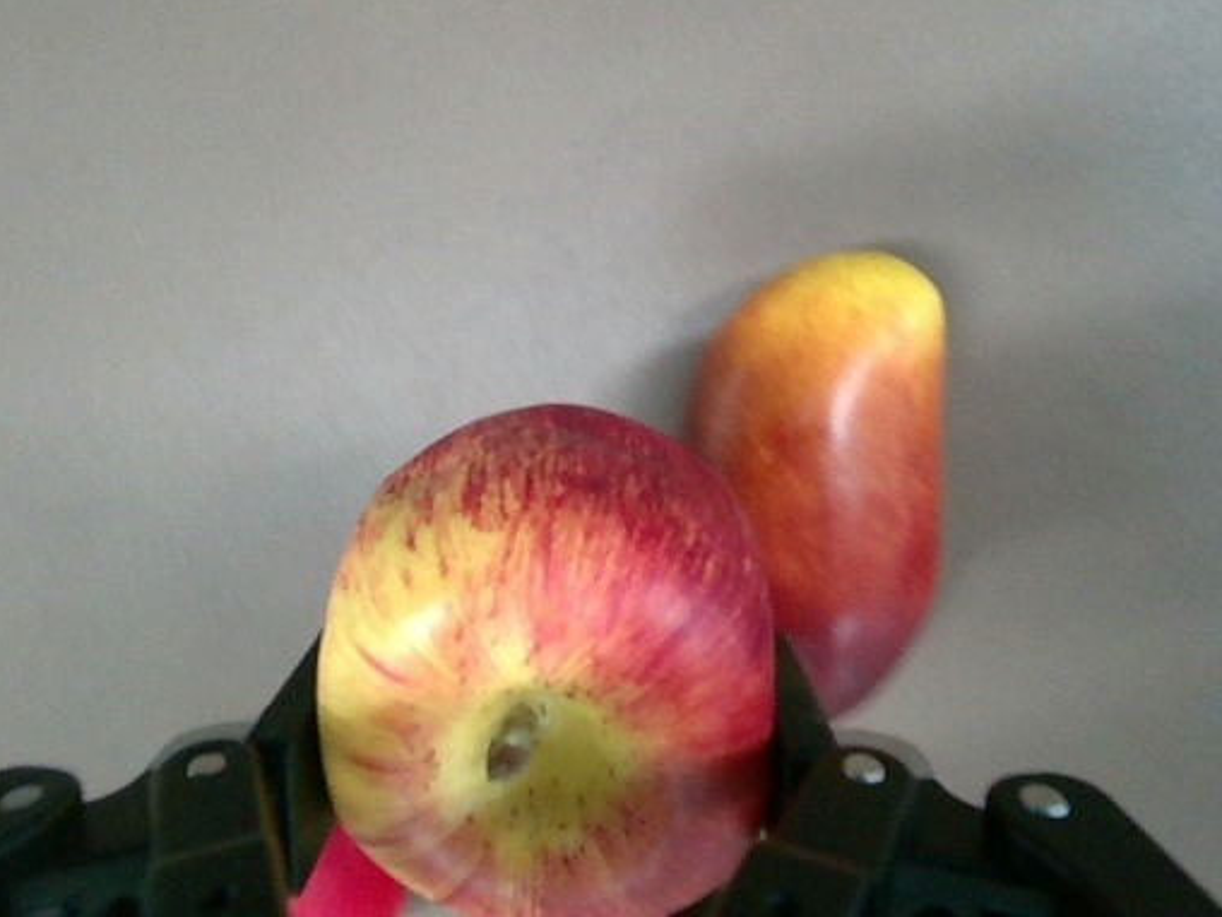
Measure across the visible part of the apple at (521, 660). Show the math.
Actual size ~ 5.8 cm
Opposite edges: (321, 660), (773, 660)
Size in pixels = 773 - 321 = 452 px
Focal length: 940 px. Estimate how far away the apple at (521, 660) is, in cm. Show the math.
Depth = focal length * actual size / size in pixels = 940 * 5.8 / 452 = 12.1 cm
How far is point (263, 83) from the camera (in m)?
0.276
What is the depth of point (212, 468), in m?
0.288
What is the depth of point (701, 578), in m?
0.118
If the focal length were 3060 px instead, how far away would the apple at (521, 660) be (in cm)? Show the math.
Depth = focal length * actual size / size in pixels = 3060 * 5.8 / 452 = 39.3 cm
